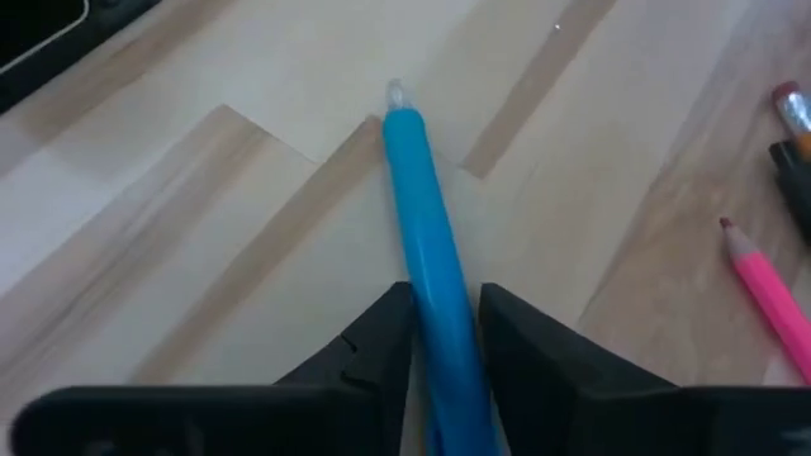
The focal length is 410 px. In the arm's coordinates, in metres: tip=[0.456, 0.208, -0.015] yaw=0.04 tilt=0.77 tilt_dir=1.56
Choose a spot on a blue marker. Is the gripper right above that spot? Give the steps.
Blue marker: at (428, 255)
Where the gripper would land: (447, 301)
Gap right in the picture: about -0.006 m
Gap up in the picture: about 0.006 m
Picture right, in the arm's axes = (cos(yaw), sin(yaw)) = (cos(0.04), sin(0.04)) = (0.999, 0.040)
Picture up, in the arm's axes = (-sin(yaw), cos(yaw)) = (-0.040, 0.999)
Move = gap right * picture right + gap up * picture up = -0.006 * (0.999, 0.040) + 0.006 * (-0.040, 0.999) = (-0.006, 0.006) m
New position = tip + move = (0.456, 0.208) + (-0.006, 0.006) = (0.450, 0.214) m
Distance to move = sqrt((-0.006)^2 + 0.006^2) = 0.008 m
Lined up (within 0.02 m)? 0.008 < 0.02, so yes
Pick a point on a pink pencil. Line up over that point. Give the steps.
Pink pencil: at (774, 298)
Where the gripper would land: (447, 301)
Gap right in the picture: about 0.080 m
Gap up in the picture: about -0.001 m
Picture right, in the arm's axes = (cos(yaw), sin(yaw)) = (cos(0.04), sin(0.04)) = (0.999, 0.040)
Picture up, in the arm's axes = (-sin(yaw), cos(yaw)) = (-0.040, 0.999)
Move = gap right * picture right + gap up * picture up = 0.080 * (0.999, 0.040) + (-0.001) * (-0.040, 0.999) = (0.080, 0.002) m
New position = tip + move = (0.456, 0.208) + (0.080, 0.002) = (0.536, 0.210) m
Distance to move = sqrt(0.080^2 + 0.002^2) = 0.080 m
Lined up already (within 0.02 m)? 0.080 >= 0.02, so no
